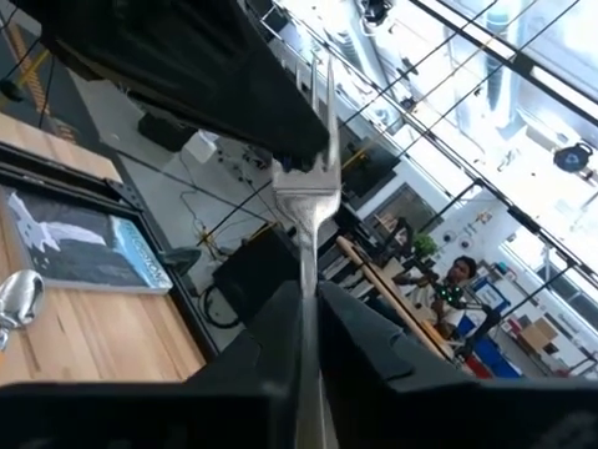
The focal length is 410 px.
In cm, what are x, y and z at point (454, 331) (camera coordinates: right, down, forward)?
(131.0, 90.5, 348.2)

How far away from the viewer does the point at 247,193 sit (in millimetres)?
5468

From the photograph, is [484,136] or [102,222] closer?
[102,222]

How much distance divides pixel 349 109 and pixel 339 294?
502.1 centimetres

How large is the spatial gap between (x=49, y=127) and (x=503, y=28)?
368.6 cm

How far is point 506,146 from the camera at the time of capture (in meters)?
4.292

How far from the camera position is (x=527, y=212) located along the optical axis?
13.918 feet

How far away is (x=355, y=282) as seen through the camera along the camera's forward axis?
3.393m

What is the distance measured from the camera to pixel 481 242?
4.267 metres

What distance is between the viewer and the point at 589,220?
12.983ft

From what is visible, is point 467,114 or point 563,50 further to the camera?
point 467,114

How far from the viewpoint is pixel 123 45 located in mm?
109

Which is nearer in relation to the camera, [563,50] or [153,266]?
[153,266]

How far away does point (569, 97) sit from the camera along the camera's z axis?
2.546m

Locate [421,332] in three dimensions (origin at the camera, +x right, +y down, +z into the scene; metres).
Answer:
(0.831, 0.734, 2.783)

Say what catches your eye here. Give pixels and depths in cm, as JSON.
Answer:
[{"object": "spoon", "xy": [13, 303], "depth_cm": 36.4}, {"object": "fork", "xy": [308, 187], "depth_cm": 12.4}]

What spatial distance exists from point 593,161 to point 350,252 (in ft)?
8.584

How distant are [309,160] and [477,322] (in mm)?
3906
